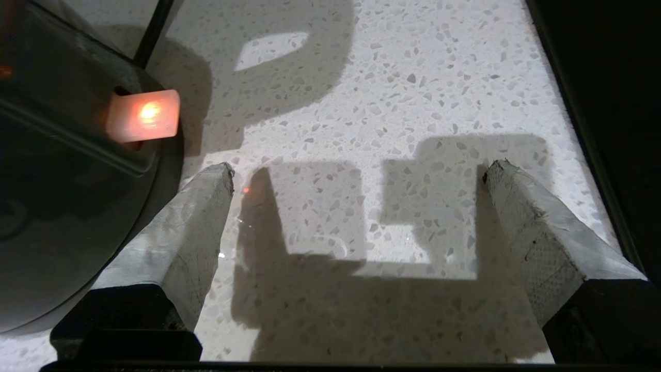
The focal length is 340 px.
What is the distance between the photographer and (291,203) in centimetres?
14.4

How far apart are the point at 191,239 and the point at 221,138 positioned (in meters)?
0.08

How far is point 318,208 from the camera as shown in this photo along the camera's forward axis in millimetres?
141

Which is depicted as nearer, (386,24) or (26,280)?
(26,280)

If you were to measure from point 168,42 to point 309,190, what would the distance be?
12.5 centimetres

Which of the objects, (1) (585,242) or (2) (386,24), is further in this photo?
(2) (386,24)

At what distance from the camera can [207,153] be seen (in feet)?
0.53

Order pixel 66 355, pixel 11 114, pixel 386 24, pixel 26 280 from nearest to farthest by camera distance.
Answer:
pixel 66 355, pixel 11 114, pixel 26 280, pixel 386 24

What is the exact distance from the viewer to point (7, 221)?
0.10 m

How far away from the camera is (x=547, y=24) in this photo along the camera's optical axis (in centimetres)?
14.3

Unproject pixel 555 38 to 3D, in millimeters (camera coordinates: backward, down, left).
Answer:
(-139, -65, -94)

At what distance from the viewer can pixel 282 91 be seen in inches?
6.39

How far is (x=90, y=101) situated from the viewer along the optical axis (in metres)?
0.11

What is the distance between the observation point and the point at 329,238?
13.6 centimetres

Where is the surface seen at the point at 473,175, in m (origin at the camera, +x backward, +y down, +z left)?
(-0.132, -0.006, -0.056)

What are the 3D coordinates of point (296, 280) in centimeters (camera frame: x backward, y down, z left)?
(-13.3, 3.6, 1.4)

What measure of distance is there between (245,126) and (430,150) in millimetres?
87

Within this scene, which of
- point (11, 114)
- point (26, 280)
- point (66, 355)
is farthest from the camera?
point (26, 280)

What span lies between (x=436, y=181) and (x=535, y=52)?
72 mm

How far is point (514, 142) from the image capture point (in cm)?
13.2

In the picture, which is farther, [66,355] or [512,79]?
[512,79]

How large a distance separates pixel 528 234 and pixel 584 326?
1.13 inches

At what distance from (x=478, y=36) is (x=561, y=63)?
1.40 inches
